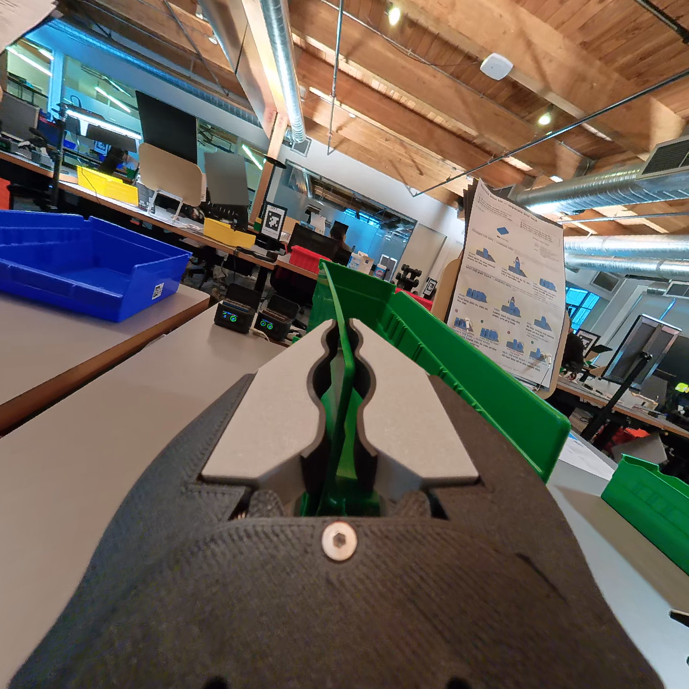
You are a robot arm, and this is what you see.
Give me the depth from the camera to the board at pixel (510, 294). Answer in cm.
64.3cm or so.

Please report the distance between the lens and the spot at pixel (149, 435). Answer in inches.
12.0in from the camera.

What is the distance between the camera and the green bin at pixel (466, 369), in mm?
196mm or so.

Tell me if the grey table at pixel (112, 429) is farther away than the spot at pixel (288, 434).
yes

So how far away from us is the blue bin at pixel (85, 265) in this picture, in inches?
Maybe 25.1in.

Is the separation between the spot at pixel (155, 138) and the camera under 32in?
no

